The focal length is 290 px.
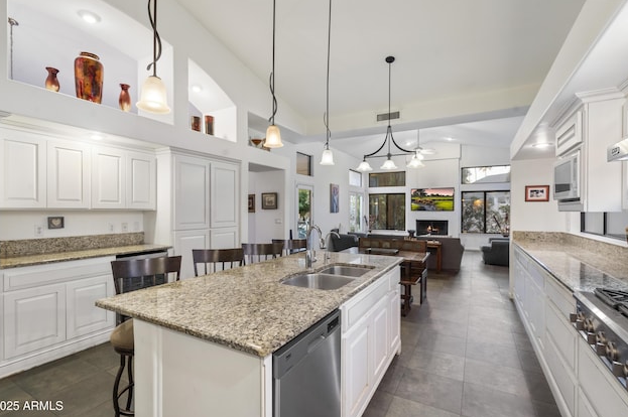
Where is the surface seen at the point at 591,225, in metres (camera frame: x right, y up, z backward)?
(3.31, -0.20, -3.45)

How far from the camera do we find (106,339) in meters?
3.03

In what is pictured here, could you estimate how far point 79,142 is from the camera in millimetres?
3038

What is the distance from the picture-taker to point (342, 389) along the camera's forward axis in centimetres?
154

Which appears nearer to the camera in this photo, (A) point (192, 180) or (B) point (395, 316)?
(B) point (395, 316)

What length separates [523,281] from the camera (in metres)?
3.40

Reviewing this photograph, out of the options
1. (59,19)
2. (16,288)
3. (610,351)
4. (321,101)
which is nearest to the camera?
(610,351)

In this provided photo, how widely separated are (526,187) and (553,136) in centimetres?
146

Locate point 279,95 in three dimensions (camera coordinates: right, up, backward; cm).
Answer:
(-62, 204, -521)

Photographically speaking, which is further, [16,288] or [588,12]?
[16,288]

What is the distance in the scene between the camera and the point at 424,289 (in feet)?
14.9

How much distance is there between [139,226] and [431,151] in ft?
25.6

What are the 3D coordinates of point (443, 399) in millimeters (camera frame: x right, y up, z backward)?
(961, -1425, -2143)

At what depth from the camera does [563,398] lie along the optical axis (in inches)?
74.9

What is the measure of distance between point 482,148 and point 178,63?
31.6 ft

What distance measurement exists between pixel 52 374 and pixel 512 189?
592 centimetres

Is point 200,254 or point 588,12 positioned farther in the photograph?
point 200,254

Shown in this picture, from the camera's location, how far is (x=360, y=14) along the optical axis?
11.1 ft

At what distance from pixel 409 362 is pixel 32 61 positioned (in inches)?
214

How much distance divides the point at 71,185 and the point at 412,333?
4.00m

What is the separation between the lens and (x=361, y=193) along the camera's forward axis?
11.3m

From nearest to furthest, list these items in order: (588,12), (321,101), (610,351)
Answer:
(610,351), (588,12), (321,101)

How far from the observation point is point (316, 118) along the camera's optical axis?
5.91 m
